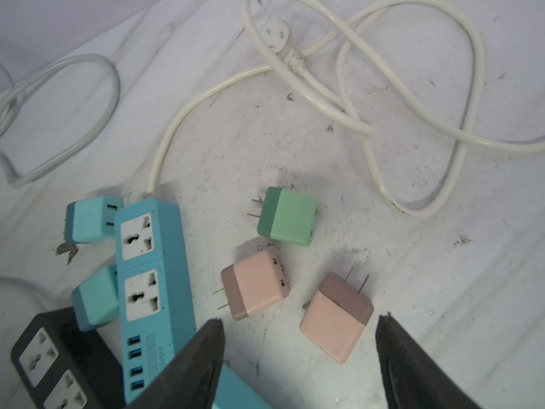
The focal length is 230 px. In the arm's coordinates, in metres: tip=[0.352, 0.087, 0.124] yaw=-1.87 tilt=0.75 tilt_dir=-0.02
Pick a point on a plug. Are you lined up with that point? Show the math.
Plug: pixel (91, 213)
Going straight down, the gripper lands at: (322, 296)
Error right in the image ~ -0.237 m
Error up in the image ~ 0.069 m
Image right, in the arm's axes = (cos(yaw), sin(yaw)) = (cos(-1.87), sin(-1.87)) = (-0.295, -0.956)
Image up, in the arm's axes = (-sin(yaw), cos(yaw)) = (0.956, -0.295)
Move = error right * image right + error up * image up = -0.237 * (-0.295, -0.956) + 0.069 * (0.956, -0.295) = (0.136, 0.206) m
New position = tip + move = (0.352, 0.087) + (0.136, 0.206) = (0.488, 0.293) m
Distance to move = sqrt(0.136**2 + 0.206**2) = 0.247 m
Lined up (within 0.02 m)? 0.247 >= 0.02, so no
